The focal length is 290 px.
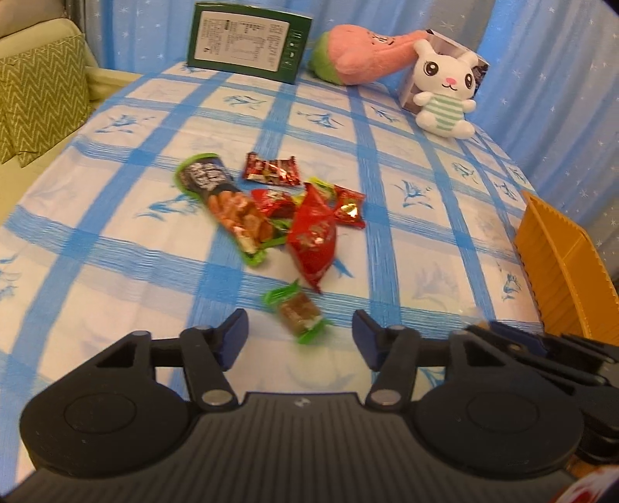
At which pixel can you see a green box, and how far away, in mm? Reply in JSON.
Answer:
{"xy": [248, 43], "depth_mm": 397}

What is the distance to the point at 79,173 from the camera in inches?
8.34

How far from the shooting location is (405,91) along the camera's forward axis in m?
0.54

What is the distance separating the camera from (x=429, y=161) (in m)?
0.39

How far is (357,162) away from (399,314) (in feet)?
0.64

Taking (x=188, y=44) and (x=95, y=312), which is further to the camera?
(x=188, y=44)

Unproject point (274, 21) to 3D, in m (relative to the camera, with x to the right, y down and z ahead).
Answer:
(-0.045, -0.366, 0.368)

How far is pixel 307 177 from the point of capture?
289 mm

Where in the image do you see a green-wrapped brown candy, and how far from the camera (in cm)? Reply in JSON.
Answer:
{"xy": [297, 312], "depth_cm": 17.5}

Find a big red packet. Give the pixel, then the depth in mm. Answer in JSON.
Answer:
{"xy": [314, 237], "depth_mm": 185}

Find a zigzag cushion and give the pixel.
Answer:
[39, 108]

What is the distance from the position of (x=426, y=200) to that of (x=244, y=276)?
0.784 feet

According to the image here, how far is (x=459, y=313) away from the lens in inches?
8.85

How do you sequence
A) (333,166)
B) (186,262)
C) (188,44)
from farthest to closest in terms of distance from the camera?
1. (188,44)
2. (333,166)
3. (186,262)

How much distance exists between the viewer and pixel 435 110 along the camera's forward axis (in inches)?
17.35

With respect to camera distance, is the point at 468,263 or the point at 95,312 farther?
the point at 468,263

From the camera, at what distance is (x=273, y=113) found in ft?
1.17

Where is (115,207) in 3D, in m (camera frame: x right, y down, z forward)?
(-0.154, -0.031, 0.202)

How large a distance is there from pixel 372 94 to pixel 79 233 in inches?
22.79

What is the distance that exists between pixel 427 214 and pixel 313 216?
0.17 meters

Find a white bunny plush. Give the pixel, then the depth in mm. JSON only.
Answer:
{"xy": [445, 93], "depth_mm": 420}

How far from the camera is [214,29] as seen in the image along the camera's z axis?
0.38 metres

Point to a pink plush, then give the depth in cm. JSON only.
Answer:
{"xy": [364, 54], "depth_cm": 44.2}
